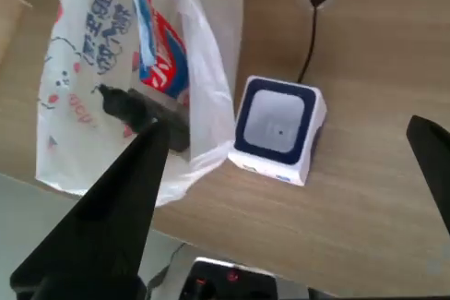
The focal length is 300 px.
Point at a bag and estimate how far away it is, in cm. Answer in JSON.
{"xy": [179, 70], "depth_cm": 39.4}
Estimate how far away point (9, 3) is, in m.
0.589
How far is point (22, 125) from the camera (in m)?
0.545
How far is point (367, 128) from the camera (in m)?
0.385
